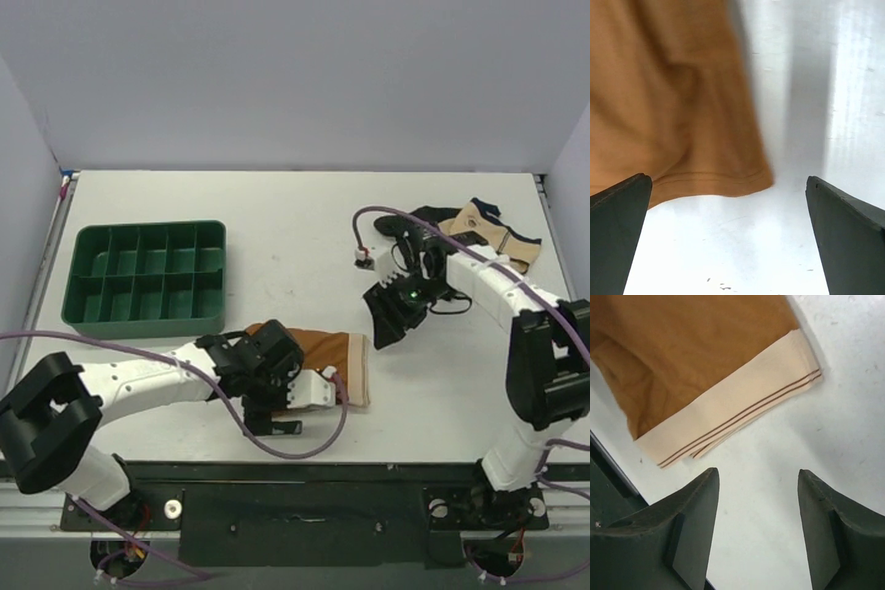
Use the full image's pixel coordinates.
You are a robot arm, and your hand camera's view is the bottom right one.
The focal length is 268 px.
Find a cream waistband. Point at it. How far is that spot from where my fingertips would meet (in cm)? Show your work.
Where the fingertips would meet: at (757, 475), depth ≈ 14.9 cm
Cream waistband: at (736, 405), depth ≈ 21.2 cm
Forward = object depth - fingertip depth = 21.2 - 14.9 = 6.3 cm
Right of the fingertips ≈ -1.7 cm
Down from the fingertips ≈ -4.7 cm
Total distance = √(forward² + right² + down²) = √(6.3² + (-1.7)² + (-4.7)²) = 8.0 cm
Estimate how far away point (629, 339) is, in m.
0.21
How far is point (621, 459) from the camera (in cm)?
29.5
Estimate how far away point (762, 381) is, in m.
0.20
